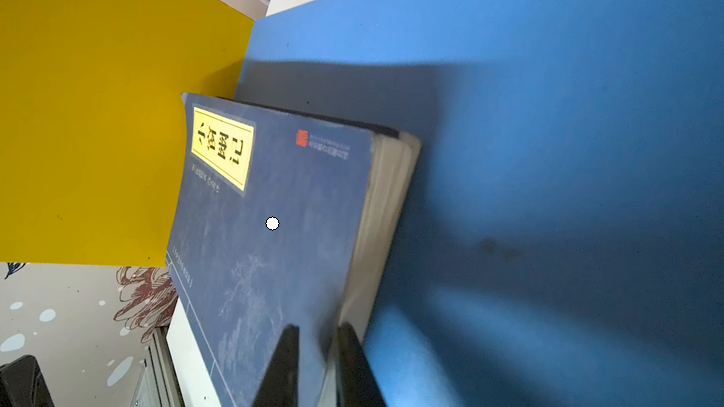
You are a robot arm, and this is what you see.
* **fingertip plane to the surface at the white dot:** 44 mm
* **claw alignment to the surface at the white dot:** 16 mm left and 7 mm up
